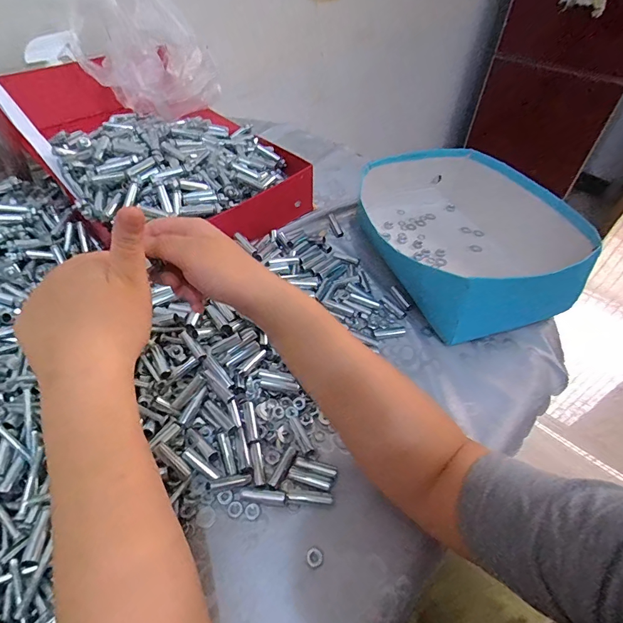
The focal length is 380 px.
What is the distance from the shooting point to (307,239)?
1.856 feet

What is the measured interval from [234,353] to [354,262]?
23.3 cm

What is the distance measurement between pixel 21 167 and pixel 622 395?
1904 mm

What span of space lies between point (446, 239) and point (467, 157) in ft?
0.449

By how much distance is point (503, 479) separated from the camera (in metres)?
0.268

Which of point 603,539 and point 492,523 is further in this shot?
point 492,523

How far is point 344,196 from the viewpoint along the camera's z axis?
0.663 metres

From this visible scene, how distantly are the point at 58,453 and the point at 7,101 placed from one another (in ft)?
1.786

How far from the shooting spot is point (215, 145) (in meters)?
0.578

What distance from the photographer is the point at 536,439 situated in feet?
5.309

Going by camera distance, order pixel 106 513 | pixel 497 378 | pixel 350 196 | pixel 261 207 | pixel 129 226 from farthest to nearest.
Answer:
pixel 350 196 > pixel 261 207 > pixel 497 378 > pixel 129 226 > pixel 106 513

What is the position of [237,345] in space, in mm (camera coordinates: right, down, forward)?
(-77, 35, 400)

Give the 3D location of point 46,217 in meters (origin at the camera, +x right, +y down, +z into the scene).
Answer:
(-0.357, -0.127, 0.515)

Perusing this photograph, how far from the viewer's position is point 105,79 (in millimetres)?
539

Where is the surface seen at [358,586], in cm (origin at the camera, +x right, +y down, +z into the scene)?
(3.7, 21.7, 30.1)

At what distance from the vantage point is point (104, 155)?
1.620 feet

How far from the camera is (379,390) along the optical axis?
0.948ft

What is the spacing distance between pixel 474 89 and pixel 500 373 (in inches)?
66.79

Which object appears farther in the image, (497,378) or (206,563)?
(497,378)

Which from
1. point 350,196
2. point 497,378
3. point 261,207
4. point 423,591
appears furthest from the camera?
point 350,196

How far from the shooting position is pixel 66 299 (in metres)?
0.230

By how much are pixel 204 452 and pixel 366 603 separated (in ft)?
0.581

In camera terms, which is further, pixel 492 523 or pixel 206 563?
pixel 206 563
